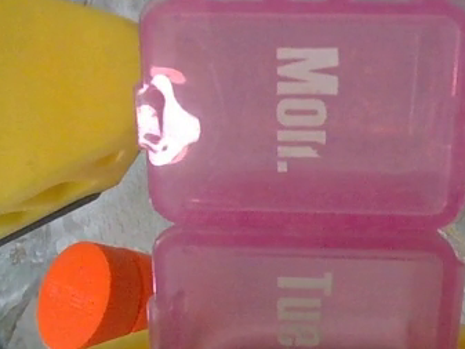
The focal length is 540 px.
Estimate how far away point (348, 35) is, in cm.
6.3
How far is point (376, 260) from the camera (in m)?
0.068
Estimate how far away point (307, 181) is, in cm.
6.9
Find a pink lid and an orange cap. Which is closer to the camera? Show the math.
Pink lid: pixel (318, 330), depth: about 7.0 cm
Orange cap: pixel (94, 295), depth: about 23.8 cm
Comparison: 7.0 < 23.8
Answer: pink lid
